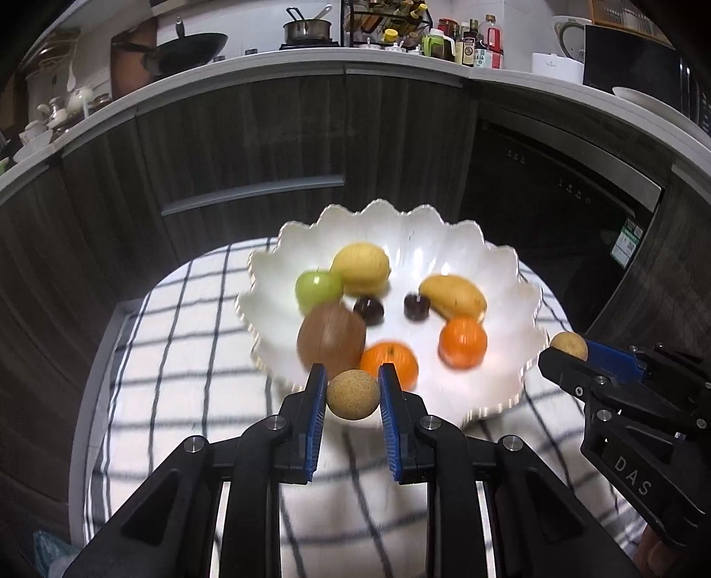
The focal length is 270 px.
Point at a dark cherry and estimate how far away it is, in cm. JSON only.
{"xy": [416, 303], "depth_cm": 27.0}
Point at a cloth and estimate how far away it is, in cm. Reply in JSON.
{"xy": [186, 374], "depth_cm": 23.4}
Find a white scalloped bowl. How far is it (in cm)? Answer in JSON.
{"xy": [421, 245], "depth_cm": 34.3}
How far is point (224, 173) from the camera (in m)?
0.660
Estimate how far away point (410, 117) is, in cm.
64.6
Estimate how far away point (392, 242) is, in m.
0.347
